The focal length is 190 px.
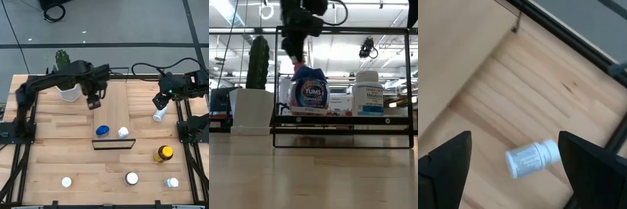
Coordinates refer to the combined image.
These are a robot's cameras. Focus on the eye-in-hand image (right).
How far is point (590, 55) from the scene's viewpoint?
1.424 feet

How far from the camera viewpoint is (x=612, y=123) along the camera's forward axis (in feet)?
1.399

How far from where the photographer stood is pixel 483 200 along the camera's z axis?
0.355m

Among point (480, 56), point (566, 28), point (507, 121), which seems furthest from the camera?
point (566, 28)

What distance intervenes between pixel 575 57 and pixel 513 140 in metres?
0.231

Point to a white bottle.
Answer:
(531, 158)

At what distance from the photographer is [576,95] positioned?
425mm

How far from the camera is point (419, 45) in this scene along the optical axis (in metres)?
0.346

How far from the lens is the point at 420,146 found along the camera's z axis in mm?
354

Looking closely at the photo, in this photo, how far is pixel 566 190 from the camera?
385 mm

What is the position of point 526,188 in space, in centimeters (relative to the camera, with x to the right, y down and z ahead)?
(0.7, 16.6, 37.3)

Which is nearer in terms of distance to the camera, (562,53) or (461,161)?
(461,161)

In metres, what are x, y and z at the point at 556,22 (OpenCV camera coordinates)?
(0.074, -0.183, 0.433)

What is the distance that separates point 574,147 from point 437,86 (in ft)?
1.019

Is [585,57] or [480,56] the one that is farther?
[585,57]

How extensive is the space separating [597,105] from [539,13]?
0.790 ft

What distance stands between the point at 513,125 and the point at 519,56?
0.153 metres

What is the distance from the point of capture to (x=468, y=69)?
0.352 metres
